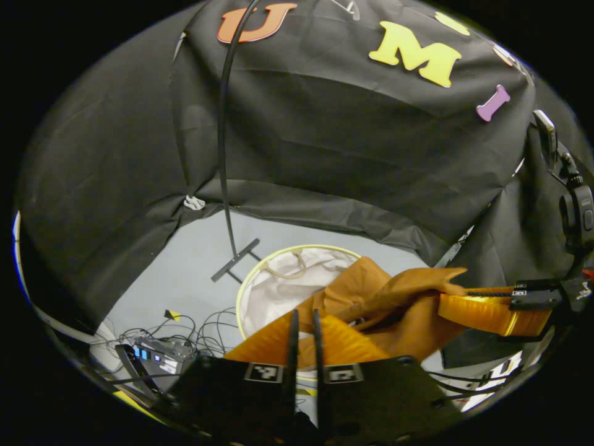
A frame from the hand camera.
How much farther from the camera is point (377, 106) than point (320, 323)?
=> Around 15.9 inches deeper.
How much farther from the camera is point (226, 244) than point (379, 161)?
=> Around 8.1 inches deeper.
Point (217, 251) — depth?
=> Looks like 34.4 inches.
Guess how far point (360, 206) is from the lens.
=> Somewhere near 34.9 inches.
